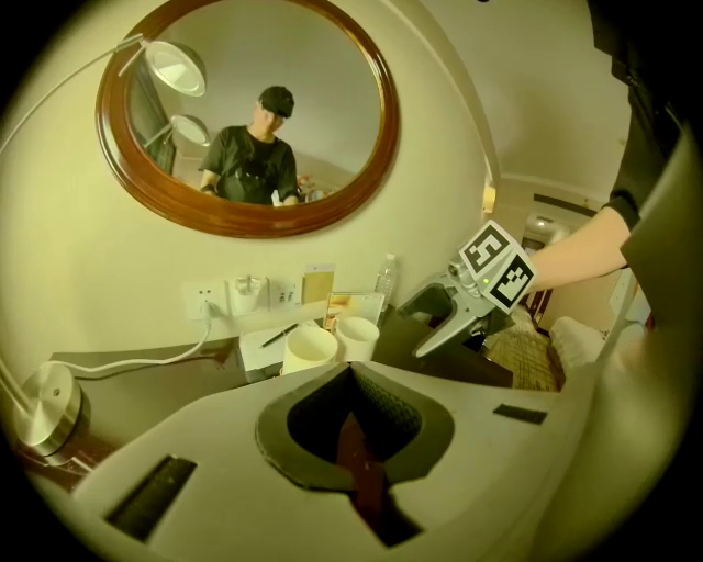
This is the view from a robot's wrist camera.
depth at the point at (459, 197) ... 40 inches
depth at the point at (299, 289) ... 17 inches
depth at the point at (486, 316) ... 6 inches
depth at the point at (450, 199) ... 36 inches
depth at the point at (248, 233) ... 12 inches
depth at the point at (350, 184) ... 16 inches
